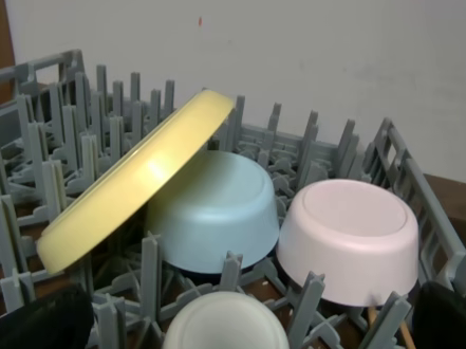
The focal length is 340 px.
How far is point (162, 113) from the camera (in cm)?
54.0
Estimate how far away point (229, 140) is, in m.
0.517
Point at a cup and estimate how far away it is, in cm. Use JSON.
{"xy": [224, 333], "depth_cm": 15.6}
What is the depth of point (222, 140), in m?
0.507
